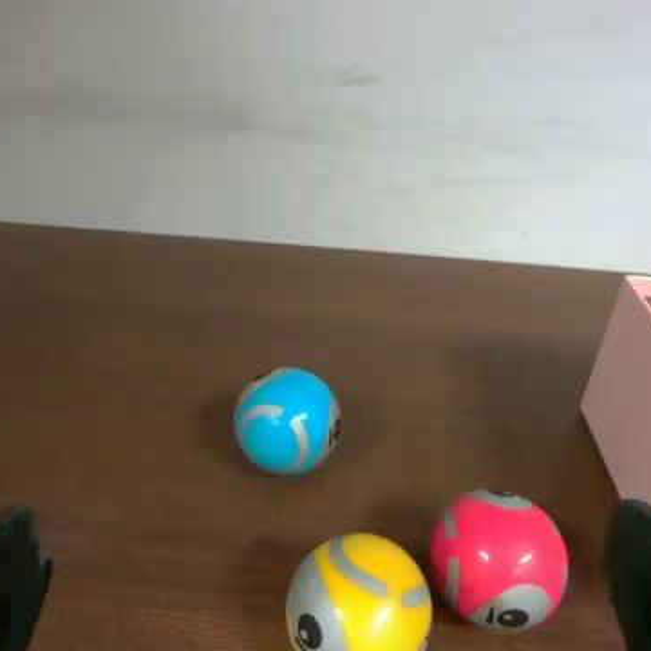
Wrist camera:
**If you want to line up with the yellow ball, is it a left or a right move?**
Right for the yellow ball.

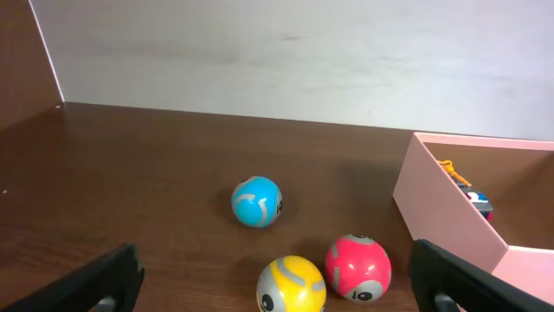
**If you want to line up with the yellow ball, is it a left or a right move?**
Right for the yellow ball.

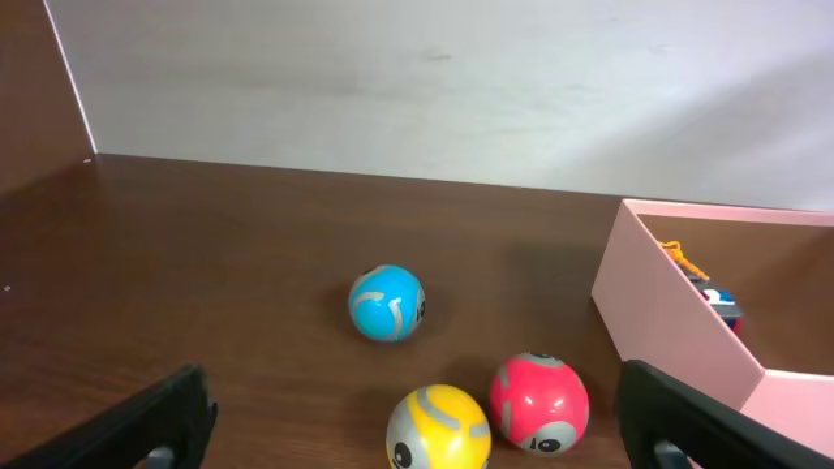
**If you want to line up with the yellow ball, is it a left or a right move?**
Right for the yellow ball.

